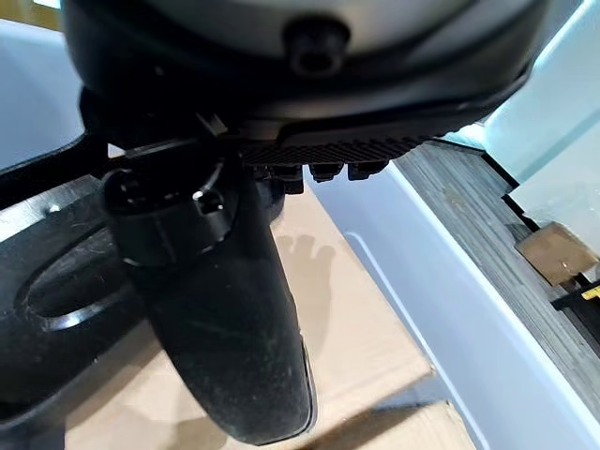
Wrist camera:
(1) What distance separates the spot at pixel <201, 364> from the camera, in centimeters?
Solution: 6.9 centimeters, roughly.
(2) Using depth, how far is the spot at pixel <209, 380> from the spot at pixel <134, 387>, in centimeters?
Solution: Roughly 10.7 centimeters in a straight line.
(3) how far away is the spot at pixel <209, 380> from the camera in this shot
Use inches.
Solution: About 2.8 inches.
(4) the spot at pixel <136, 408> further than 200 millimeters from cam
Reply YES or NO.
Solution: NO
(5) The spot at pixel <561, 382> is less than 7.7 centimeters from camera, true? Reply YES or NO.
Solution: NO
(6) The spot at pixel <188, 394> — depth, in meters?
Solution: Around 0.151 meters.
